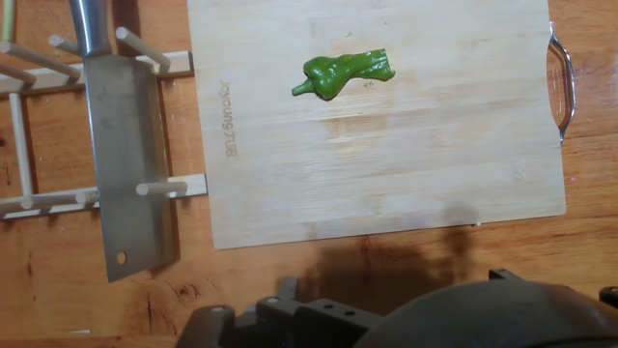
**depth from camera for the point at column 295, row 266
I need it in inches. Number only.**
16.7

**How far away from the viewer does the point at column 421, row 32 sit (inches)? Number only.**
16.0

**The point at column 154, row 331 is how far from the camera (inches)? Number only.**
16.9

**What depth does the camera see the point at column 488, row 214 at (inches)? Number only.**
16.3

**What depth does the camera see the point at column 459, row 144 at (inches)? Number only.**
16.1

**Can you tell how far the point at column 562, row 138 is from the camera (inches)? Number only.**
16.2

